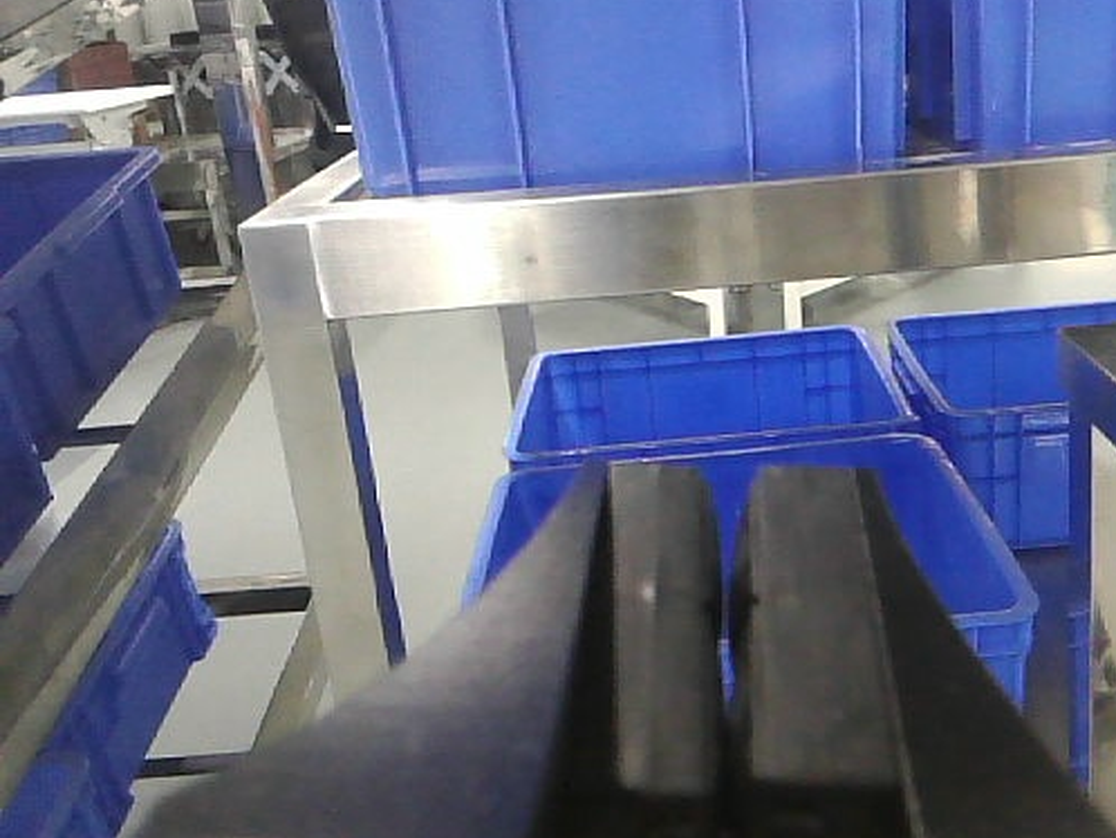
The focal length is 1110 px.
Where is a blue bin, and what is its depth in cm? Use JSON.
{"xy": [644, 399], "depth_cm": 138.6}
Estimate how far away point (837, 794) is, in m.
0.072
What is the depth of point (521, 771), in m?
0.064
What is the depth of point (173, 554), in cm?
121.4
